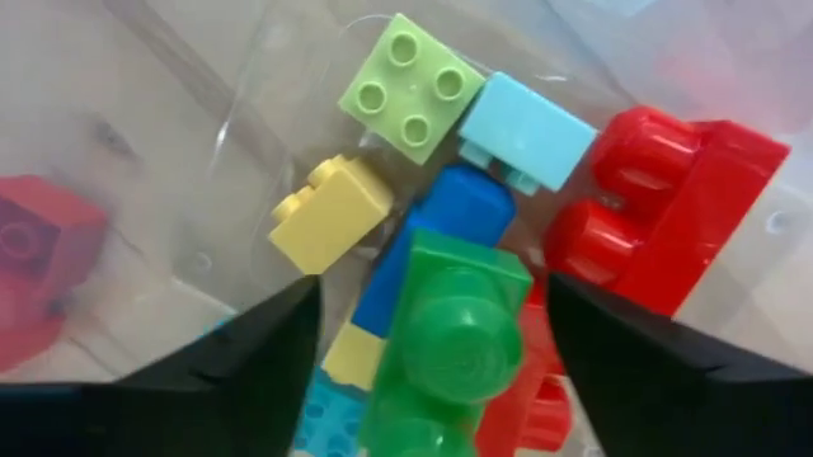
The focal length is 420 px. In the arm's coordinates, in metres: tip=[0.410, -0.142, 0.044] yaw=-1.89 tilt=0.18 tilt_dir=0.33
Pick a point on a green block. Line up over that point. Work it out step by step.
Green block: pixel (416, 84)
Spot straight below the gripper: (445, 298)
Gap right in the picture: about -0.010 m
Gap up in the picture: about 0.056 m
Picture right, in the arm's axes = (cos(yaw), sin(yaw)) = (cos(-1.89), sin(-1.89)) = (-0.314, -0.949)
Picture up, in the arm's axes = (-sin(yaw), cos(yaw)) = (0.949, -0.314)
Move = gap right * picture right + gap up * picture up = -0.010 * (-0.314, -0.949) + 0.056 * (0.949, -0.314) = (0.056, -0.008) m
Goal = tip + move = (0.410, -0.142) + (0.056, -0.008) = (0.466, -0.150) m
Length of the move = sqrt(0.056^2 + (-0.008)^2) = 0.057 m
Already lined up (within 0.02 m)? 0.057 >= 0.02, so no
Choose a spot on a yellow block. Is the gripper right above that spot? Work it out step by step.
Yellow block: pixel (337, 208)
Spot straight below the gripper: (445, 298)
Gap right in the picture: about -0.031 m
Gap up in the picture: about 0.021 m
Picture right, in the arm's axes = (cos(yaw), sin(yaw)) = (cos(-1.89), sin(-1.89)) = (-0.314, -0.949)
Picture up, in the arm's axes = (-sin(yaw), cos(yaw)) = (0.949, -0.314)
Move = gap right * picture right + gap up * picture up = -0.031 * (-0.314, -0.949) + 0.021 * (0.949, -0.314) = (0.030, 0.023) m
Goal = tip + move = (0.410, -0.142) + (0.030, 0.023) = (0.440, -0.119) m
Length of the move = sqrt(0.030^2 + 0.023^2) = 0.038 m
Lined up (within 0.02 m)? 0.038 >= 0.02, so no
